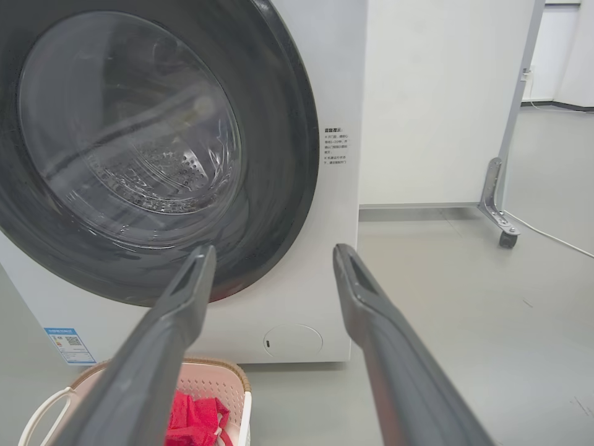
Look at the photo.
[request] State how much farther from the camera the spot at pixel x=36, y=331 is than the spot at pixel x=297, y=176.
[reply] 13.6 inches
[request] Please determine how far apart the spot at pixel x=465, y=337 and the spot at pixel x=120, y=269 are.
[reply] 27.7 inches
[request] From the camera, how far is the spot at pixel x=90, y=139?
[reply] 17.1 inches
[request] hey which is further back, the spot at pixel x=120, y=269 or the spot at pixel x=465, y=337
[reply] the spot at pixel x=465, y=337
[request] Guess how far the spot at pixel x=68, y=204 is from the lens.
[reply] 17.4 inches
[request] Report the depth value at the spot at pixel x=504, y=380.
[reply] 22.1 inches
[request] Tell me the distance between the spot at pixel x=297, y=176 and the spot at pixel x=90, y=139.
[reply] 12.1 inches
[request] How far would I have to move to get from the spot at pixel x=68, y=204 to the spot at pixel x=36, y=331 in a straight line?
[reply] 22.0 inches
